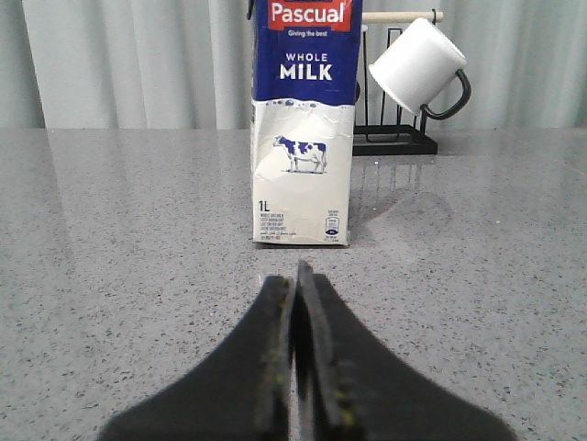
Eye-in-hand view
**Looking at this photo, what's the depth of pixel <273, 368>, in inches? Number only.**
2.8

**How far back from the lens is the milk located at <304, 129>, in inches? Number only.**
12.5

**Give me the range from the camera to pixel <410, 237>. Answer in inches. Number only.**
14.7

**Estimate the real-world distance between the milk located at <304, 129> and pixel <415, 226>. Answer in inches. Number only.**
5.7

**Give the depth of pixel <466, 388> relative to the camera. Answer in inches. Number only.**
8.6

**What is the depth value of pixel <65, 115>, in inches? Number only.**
30.3

